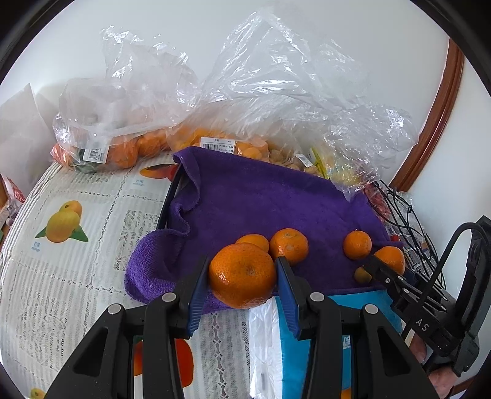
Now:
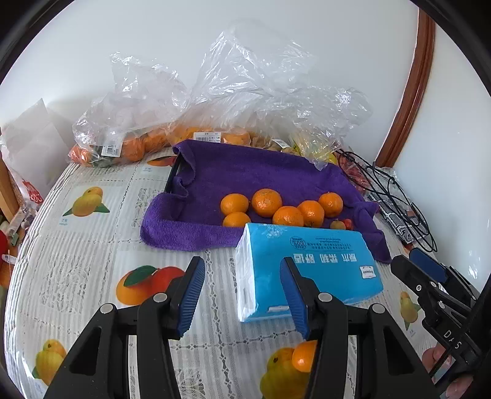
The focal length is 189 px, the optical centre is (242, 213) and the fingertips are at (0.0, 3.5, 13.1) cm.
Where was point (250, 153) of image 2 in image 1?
[268, 170]
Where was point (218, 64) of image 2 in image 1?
[246, 52]
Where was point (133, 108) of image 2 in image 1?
[124, 102]
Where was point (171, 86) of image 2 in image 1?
[177, 74]
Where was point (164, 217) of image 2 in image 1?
[155, 272]
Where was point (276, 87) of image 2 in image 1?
[332, 97]
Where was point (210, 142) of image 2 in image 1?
[221, 152]
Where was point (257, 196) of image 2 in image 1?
[279, 238]
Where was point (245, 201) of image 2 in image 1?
[265, 246]
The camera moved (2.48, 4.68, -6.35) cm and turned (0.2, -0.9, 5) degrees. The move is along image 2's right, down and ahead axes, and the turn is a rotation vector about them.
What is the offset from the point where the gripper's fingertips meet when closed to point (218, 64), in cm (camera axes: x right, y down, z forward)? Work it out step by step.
Same point in image 1: (246, 52)
Lens distortion: too large to triangulate
Estimated depth: about 20.2 cm
Right of the camera: about -3.3 cm
Down from the camera: about -20.7 cm
Offset = (right, down, depth) - fingertips = (-3.3, -20.7, 20.2) - (0.0, 3.5, 13.1) = (-3.3, -24.2, 7.1) cm
Between the fingers? no
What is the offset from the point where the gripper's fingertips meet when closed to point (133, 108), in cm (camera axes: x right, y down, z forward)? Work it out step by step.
Same point in image 1: (124, 102)
Lens distortion: significant, but it mostly cancels in the depth
Corrected for the turn = (124, 102) rotated by (-0.2, 0.9, -5) degrees = (119, 114)
Shift in x = 119 - 133 = -14 px
Pixels from centre = 119 - 242 = -123 px
Depth = (focal length * move right - pixels from centre * move ahead) / shift = (189 * 2.48 - (-123) * (-6.35)) / (-14) = (468.72 - 781.05) / (-14) = -312.33 / (-14) = 22.3 cm
Right of the camera: about -16.9 cm
Down from the camera: about -16.2 cm
Offset = (right, down, depth) - fingertips = (-16.9, -16.2, 22.3) - (0.0, 3.5, 13.1) = (-16.9, -19.7, 9.2) cm
Between the fingers? no
